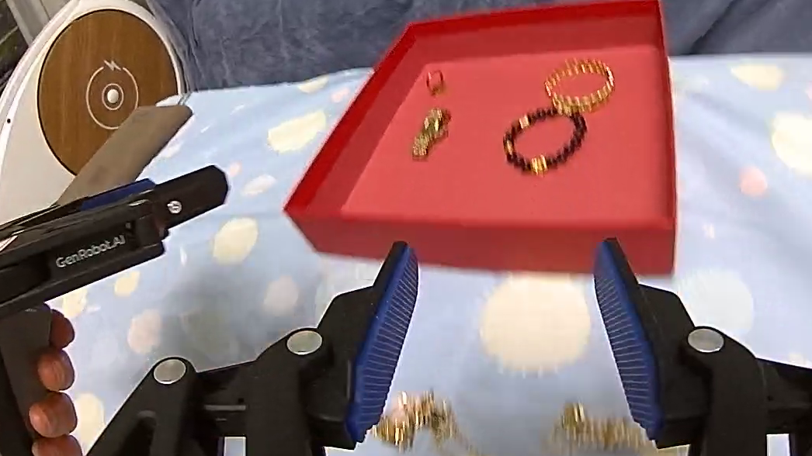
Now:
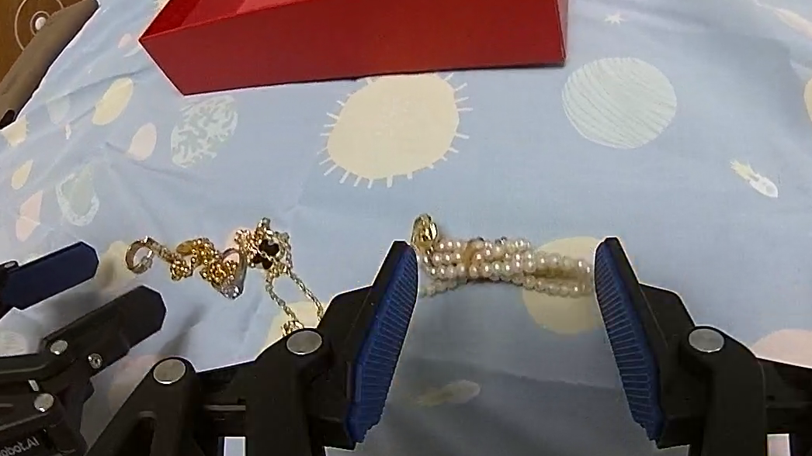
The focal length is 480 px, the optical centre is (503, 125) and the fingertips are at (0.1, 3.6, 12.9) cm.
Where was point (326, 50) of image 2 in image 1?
[465, 245]
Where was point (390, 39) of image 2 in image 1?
[524, 244]
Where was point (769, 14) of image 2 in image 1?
out of view
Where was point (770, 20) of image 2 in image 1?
out of view
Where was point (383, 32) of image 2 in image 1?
[518, 239]
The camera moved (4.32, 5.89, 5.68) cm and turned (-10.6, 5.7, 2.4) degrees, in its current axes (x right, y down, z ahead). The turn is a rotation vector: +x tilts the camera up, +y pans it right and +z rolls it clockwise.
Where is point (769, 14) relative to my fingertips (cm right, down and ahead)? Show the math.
Match in image 1: out of view, so can't triangulate
Depth ≈ 19.0 cm
Right of the camera ≈ 12.1 cm
Down from the camera ≈ -5.1 cm
Offset = (right, down, depth) − fingertips = (12.1, -5.1, 19.0) − (0.1, 3.6, 12.9) = (12.0, -8.7, 6.1) cm
Between the fingers? no
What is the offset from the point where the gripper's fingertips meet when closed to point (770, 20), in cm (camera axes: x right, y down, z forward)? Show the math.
Match in image 1: out of view, so can't triangulate
Depth ≈ 18.6 cm
Right of the camera ≈ 11.9 cm
Down from the camera ≈ -4.7 cm
Offset = (right, down, depth) − fingertips = (11.9, -4.7, 18.6) − (0.1, 3.6, 12.9) = (11.8, -8.3, 5.7) cm
Between the fingers? no
